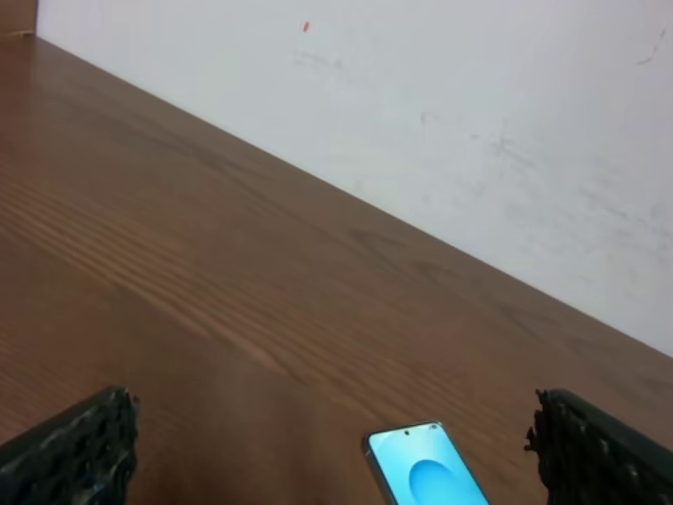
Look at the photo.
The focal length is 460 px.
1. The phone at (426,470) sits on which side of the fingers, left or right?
Right
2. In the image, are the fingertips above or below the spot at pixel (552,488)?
Above
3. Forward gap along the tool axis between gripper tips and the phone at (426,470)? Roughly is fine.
About 0.13 m
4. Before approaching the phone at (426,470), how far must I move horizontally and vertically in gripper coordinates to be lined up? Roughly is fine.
0.06 m right and 0.18 m down
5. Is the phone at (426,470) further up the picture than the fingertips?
No
